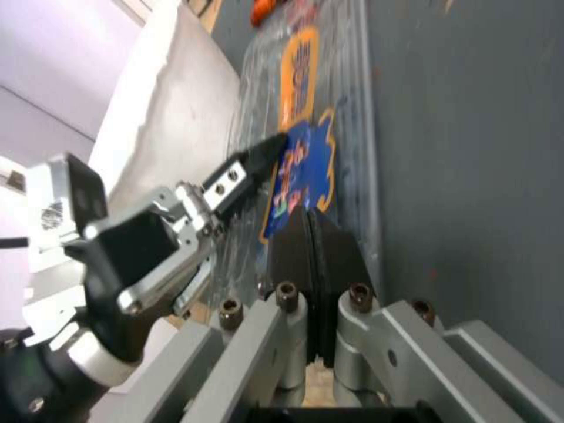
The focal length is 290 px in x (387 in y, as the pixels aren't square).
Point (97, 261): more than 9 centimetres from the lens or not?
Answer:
yes
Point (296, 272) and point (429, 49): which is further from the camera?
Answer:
point (429, 49)
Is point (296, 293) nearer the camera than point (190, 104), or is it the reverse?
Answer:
point (296, 293)
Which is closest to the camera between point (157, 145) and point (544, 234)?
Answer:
point (544, 234)
